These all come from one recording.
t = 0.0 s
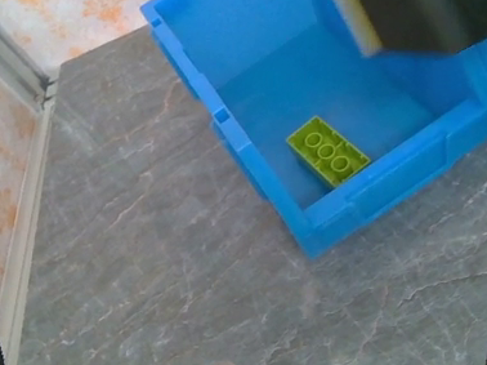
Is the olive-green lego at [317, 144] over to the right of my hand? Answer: Yes
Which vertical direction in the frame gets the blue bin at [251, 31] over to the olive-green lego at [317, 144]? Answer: Down
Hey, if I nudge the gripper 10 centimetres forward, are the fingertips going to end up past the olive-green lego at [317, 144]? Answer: No
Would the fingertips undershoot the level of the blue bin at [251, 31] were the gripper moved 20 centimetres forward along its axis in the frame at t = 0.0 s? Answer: Yes
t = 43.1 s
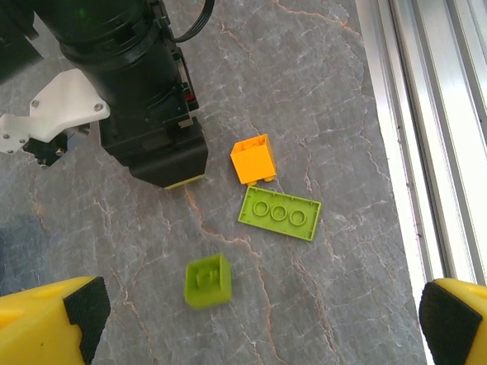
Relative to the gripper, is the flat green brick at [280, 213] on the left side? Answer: No
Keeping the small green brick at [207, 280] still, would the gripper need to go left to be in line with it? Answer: Yes
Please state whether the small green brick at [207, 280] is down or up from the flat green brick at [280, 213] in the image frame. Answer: Down
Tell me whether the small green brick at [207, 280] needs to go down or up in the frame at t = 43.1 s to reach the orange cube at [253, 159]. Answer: Up
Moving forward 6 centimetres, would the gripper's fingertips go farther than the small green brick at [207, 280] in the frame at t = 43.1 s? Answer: No
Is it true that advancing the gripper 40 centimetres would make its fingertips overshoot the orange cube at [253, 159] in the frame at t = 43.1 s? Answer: Yes
